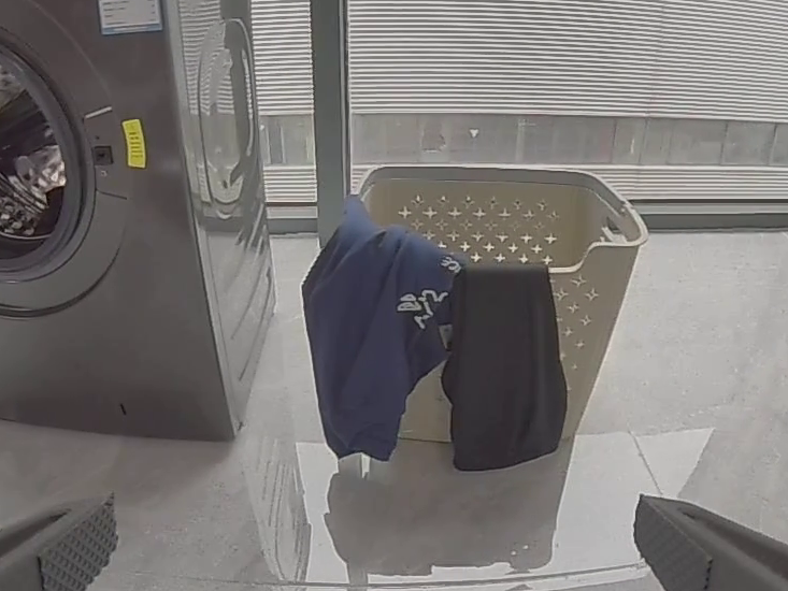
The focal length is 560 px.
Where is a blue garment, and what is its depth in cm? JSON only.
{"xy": [376, 293], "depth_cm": 63.3}
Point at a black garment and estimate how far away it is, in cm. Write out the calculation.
Position in the image: (505, 386)
Opposite edges: (443, 372), (559, 355)
Size in pixels = √((559 - 443)² + (372 - 355)²) = 117 px
Physical size ≈ 14.4 cm
Depth = focal length · physical size / size in pixels = 560 · 14.4 / 117 = 68.9 cm
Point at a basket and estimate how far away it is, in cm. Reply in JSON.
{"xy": [491, 214], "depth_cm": 88.0}
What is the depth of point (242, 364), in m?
0.829
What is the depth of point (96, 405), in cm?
76.4
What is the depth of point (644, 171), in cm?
144.7
